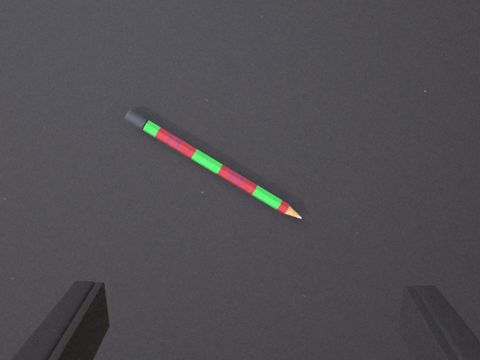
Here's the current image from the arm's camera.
Guess how far the pencil at (209,163) is from the lens. Report lengths in centimeters. Just the number. 31.6
The pencil at (209,163) right of the gripper? Yes or no? no
Under 44 cm from my fingertips to the spot at pixel (61,53)? Yes or no? yes
